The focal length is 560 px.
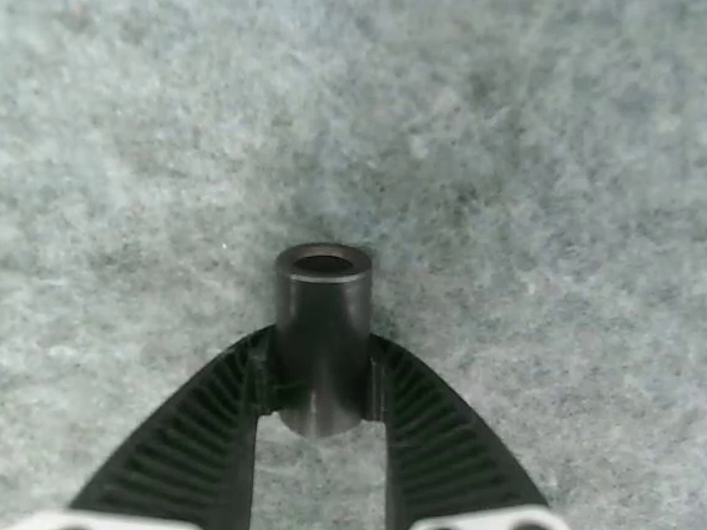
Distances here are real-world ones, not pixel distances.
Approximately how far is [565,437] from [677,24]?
0.298 ft

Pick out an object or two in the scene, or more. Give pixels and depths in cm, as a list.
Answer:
- black sleeve (322, 318): 10.3 cm

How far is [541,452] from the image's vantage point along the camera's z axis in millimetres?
135

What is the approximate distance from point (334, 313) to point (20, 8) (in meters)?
0.08

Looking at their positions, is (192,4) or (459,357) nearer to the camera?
(192,4)

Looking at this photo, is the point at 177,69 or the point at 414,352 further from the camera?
the point at 414,352

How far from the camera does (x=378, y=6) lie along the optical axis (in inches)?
3.89

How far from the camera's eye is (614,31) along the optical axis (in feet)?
0.33

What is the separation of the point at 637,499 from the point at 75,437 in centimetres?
13.8

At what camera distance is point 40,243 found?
11.7 centimetres

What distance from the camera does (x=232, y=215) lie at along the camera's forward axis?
11.4cm

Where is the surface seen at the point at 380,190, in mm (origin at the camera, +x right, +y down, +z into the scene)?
(5, -15, 111)

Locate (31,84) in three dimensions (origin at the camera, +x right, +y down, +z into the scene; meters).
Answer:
(-0.060, -0.034, 0.106)

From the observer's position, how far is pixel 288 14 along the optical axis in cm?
10.0

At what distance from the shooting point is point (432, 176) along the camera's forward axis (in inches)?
4.31

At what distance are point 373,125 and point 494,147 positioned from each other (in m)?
0.02

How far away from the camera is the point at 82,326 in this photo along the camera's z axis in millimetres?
124
